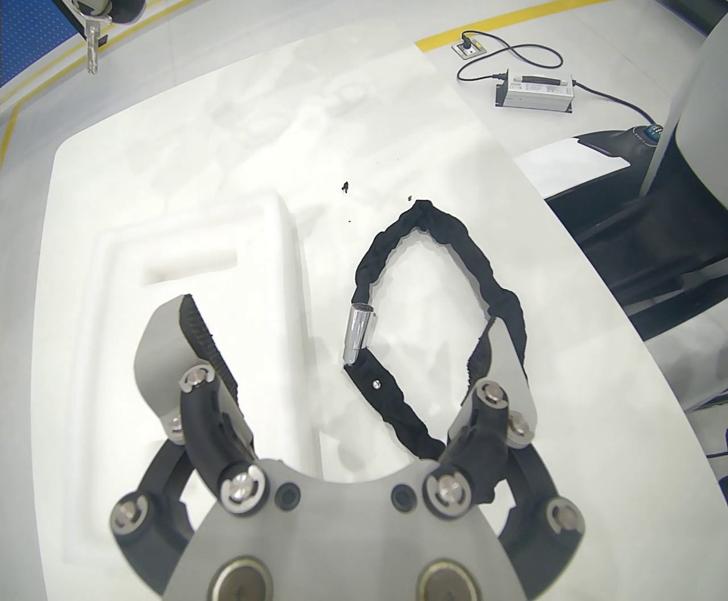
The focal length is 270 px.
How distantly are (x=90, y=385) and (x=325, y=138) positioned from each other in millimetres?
365

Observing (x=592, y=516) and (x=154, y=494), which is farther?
(x=592, y=516)

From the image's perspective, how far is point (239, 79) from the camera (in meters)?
0.40

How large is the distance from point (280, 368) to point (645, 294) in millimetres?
684

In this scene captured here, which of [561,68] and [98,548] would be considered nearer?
[98,548]

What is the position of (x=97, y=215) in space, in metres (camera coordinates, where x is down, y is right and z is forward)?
(-0.120, -0.328, 0.339)

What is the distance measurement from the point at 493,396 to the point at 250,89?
49.6 centimetres

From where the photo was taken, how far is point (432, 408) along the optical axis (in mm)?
220

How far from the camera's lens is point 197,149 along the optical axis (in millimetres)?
356

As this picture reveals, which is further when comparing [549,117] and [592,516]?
[549,117]

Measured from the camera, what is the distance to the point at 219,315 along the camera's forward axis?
24.2cm

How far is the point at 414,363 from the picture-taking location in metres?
0.23

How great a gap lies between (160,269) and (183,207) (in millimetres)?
98

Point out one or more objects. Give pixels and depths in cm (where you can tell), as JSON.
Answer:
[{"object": "power brick", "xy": [536, 93], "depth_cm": 93.3}, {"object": "chain lock", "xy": [500, 296]}, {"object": "floor socket", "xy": [471, 52], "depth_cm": 111.7}]

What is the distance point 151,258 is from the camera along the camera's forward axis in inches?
10.69

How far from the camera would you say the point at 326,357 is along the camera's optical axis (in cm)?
24.6

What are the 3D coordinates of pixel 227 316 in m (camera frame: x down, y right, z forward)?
(0.009, -0.106, 0.240)

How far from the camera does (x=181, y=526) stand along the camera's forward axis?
0.223 feet
